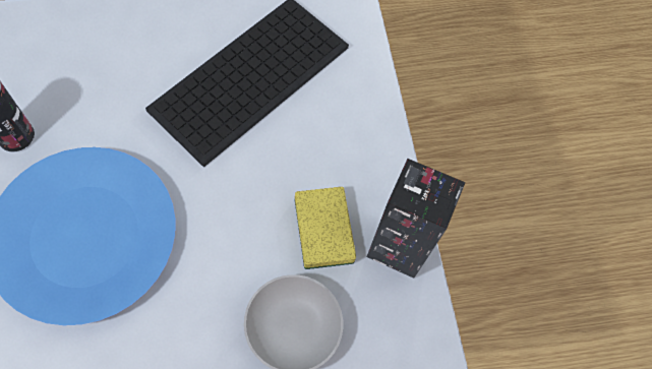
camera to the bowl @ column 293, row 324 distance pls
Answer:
About 83.1 cm from the camera.
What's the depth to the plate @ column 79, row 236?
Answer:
It's roughly 86.2 cm from the lens.
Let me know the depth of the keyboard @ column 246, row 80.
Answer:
96.7 cm from the camera.
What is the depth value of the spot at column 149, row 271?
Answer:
About 83.4 cm.
